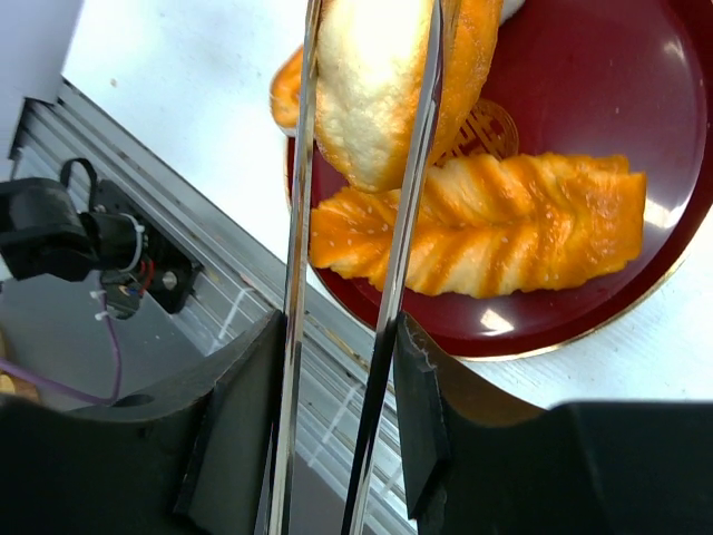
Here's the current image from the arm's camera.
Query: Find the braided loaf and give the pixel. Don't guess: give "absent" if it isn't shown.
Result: x=490, y=229
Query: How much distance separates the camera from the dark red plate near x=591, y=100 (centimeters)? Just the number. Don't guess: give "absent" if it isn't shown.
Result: 28.2
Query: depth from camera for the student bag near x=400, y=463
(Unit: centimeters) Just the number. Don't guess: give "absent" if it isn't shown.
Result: absent
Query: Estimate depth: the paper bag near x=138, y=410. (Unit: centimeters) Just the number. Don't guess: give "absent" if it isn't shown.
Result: absent
